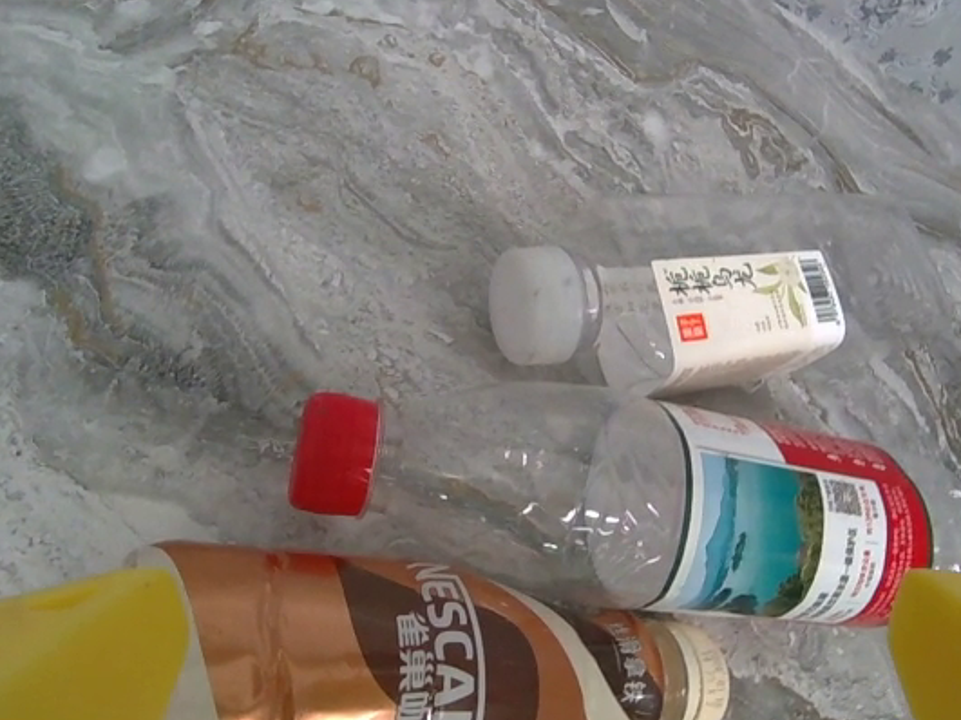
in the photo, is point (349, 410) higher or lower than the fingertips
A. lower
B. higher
B. higher
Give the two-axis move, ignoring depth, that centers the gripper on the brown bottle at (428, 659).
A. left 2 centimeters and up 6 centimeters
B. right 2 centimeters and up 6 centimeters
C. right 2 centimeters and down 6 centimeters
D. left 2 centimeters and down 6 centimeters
D. left 2 centimeters and down 6 centimeters
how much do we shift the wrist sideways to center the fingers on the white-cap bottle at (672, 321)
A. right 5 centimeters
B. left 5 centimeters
A. right 5 centimeters
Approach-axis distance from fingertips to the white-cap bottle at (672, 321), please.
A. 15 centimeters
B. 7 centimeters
A. 15 centimeters
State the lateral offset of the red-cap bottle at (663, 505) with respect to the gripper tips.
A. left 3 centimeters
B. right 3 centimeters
B. right 3 centimeters
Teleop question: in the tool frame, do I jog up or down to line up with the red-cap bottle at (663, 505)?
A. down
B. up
A. down
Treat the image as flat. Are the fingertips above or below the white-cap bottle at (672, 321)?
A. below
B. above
A. below
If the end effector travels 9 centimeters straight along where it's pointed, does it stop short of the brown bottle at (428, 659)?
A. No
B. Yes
A. No
